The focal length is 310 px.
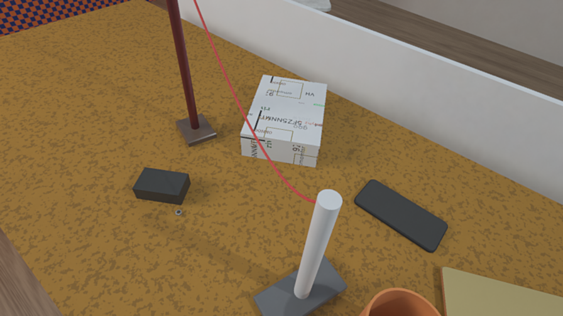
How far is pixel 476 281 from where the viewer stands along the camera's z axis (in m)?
0.473

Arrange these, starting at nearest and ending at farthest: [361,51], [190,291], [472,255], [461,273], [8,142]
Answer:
[190,291] → [461,273] → [472,255] → [8,142] → [361,51]

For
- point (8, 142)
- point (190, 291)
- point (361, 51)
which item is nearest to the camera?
point (190, 291)

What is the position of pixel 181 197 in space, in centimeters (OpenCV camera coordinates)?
(-17.5, 7.0, 53.8)

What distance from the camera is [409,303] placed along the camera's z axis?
1.228 feet

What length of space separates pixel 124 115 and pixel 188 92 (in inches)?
8.27

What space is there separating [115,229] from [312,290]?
330 millimetres

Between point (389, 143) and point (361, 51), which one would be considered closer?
point (389, 143)

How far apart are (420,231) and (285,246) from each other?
9.24 inches

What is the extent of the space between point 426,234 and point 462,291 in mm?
98

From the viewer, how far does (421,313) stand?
368mm

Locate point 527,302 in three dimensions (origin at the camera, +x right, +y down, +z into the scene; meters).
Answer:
(0.363, 0.214, 0.456)

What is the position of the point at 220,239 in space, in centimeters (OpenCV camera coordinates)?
(-10.0, 13.4, 50.5)

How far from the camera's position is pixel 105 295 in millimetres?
436

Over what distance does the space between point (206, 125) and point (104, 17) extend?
2.214 feet

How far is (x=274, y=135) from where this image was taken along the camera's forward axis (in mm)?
594

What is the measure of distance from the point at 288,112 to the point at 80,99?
0.496 m

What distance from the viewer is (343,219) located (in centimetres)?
54.7

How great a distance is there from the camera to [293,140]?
0.587 m

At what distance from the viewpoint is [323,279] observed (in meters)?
0.457

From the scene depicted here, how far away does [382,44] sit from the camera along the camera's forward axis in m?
0.828

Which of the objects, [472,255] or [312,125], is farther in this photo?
[312,125]

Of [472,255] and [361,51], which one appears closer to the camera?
[472,255]
